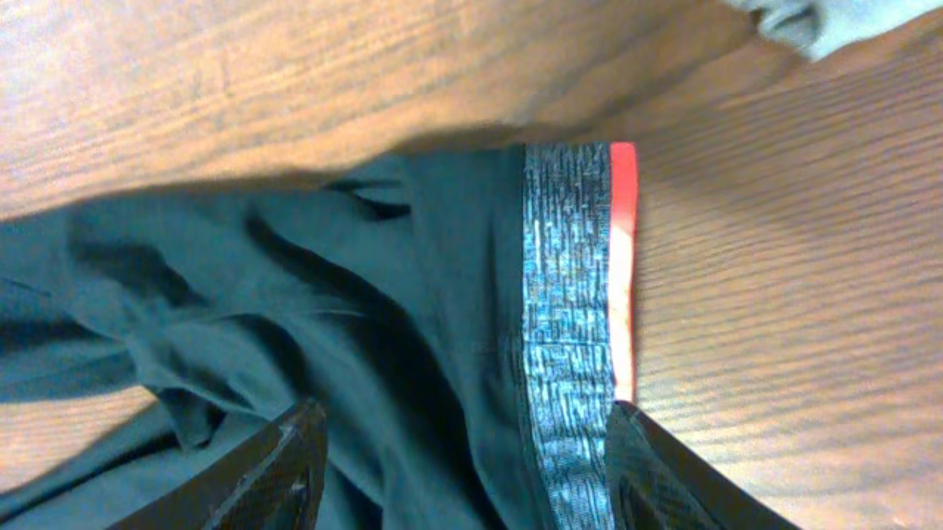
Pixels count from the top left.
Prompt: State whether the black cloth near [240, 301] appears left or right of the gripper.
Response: left

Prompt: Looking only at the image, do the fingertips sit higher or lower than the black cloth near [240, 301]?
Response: lower

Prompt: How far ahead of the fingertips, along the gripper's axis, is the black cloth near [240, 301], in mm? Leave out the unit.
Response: 155

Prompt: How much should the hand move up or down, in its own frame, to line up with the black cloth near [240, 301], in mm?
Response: 56 down

